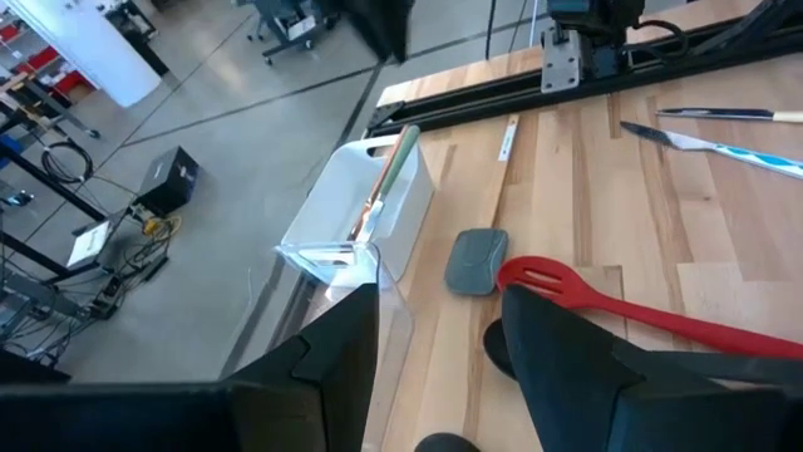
(1) What's the distance from my viewpoint to the thin metal knife seen at (776, 163)? Use centimetres. Leave out the unit.
Solution: 37.4
(2) On which side, left or right, of the fingers is the thin metal knife seen at (776, 163)?
Solution: right
